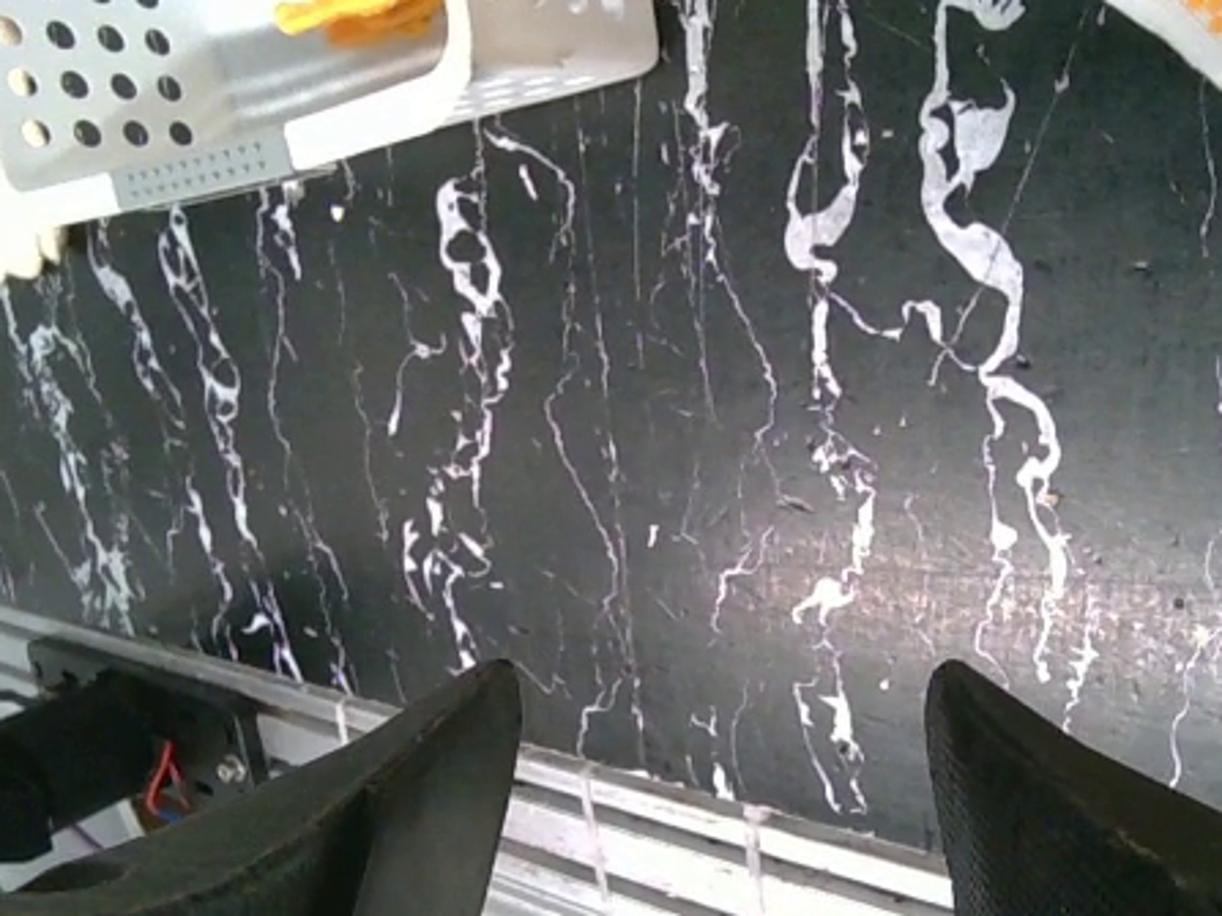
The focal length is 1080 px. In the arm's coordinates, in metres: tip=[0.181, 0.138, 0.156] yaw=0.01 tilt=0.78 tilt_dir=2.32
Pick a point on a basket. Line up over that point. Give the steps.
Basket: at (110, 4)
Spot straight below the gripper: (1056, 468)
Error right in the image ≈ -0.310 m
Error up in the image ≈ 0.122 m
Image right, in the arm's axes = (cos(yaw), sin(yaw)) = (cos(0.01), sin(0.01)) = (1.000, 0.010)
Image up, in the arm's axes = (-sin(yaw), cos(yaw)) = (-0.010, 1.000)
Move = error right · image right + error up · image up = -0.310 · (1.000, 0.010) + 0.122 · (-0.010, 1.000) = (-0.311, 0.119) m
Goal = tip + move = (0.181, 0.138) + (-0.311, 0.119) = (-0.130, 0.257) m
Distance to move = √((-0.311)² + 0.119²) = 0.333 m
Lined up already (within 0.02 m)? 0.333 ≥ 0.02, so no
